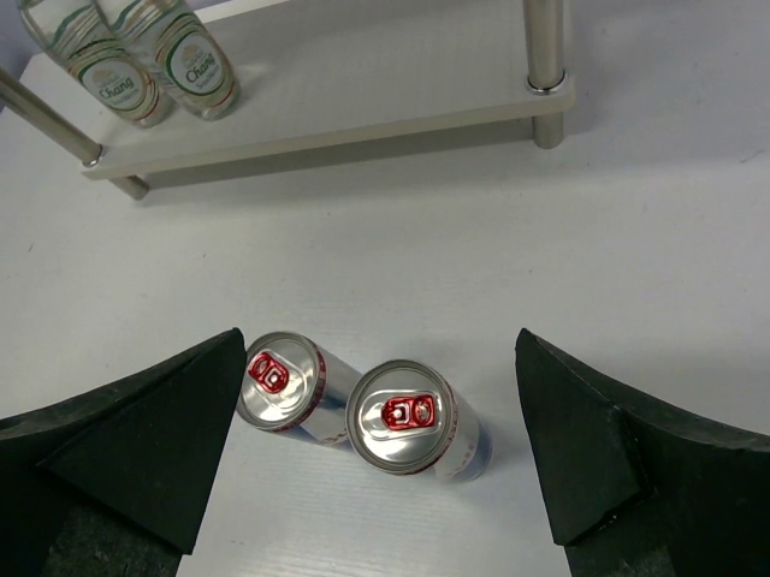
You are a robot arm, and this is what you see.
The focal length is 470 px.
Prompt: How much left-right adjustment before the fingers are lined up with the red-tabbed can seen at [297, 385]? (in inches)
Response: Left 1.7 inches

